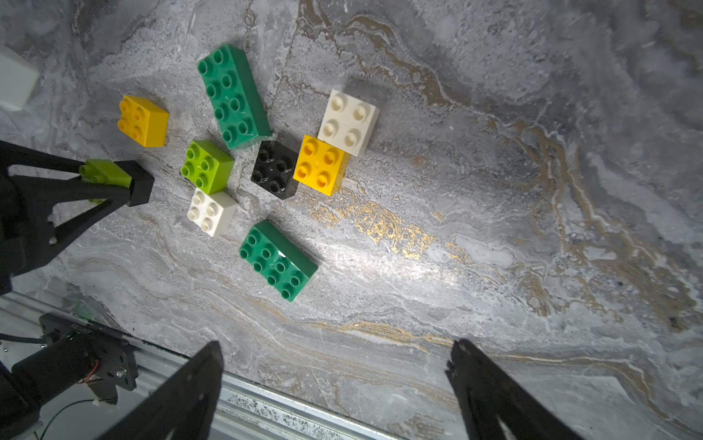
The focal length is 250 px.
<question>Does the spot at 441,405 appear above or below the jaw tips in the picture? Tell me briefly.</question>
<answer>The spot at 441,405 appears below the jaw tips in the picture.</answer>
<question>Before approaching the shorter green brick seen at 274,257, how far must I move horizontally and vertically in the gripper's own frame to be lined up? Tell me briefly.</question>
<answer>The gripper should go 57 millimeters left and 35 millimeters down.</answer>
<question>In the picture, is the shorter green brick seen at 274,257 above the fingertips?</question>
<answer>Yes.</answer>
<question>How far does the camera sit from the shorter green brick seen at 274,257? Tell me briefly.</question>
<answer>Roughly 208 millimeters from the viewpoint.</answer>
